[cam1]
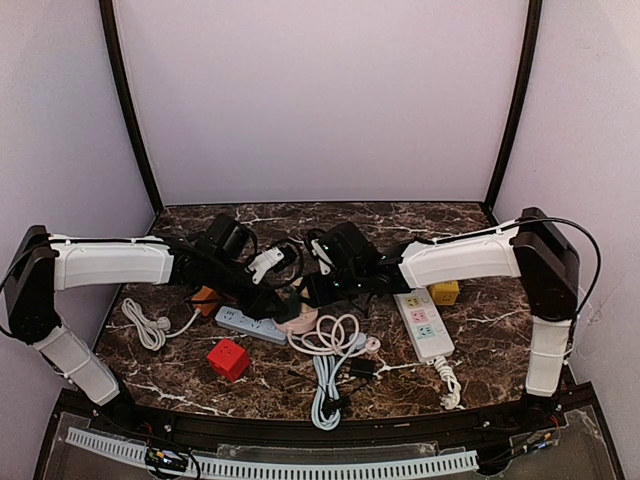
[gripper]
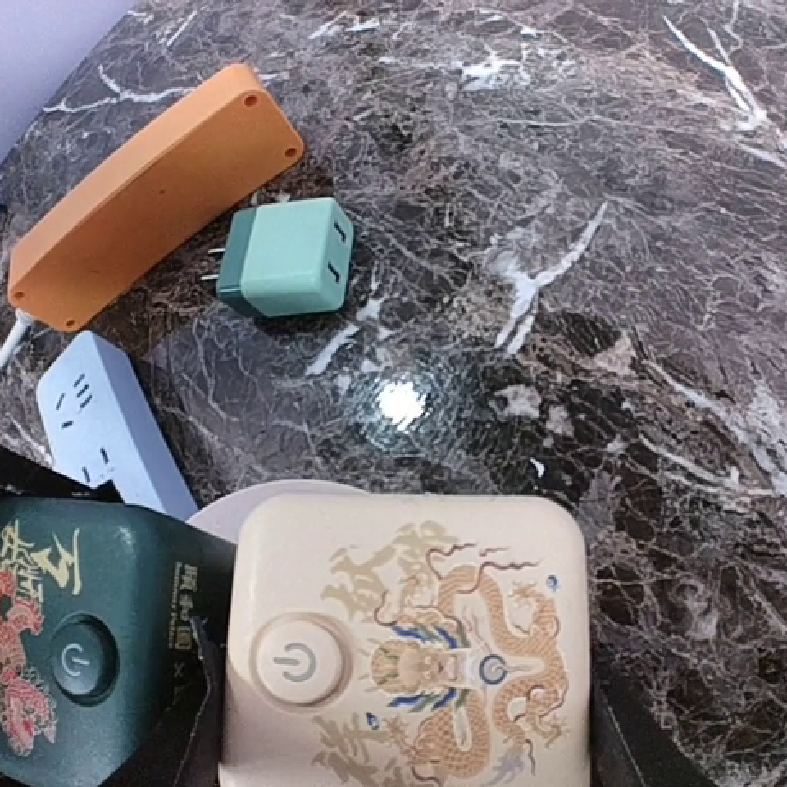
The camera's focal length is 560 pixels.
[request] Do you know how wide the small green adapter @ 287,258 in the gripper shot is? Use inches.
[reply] 2.0 inches
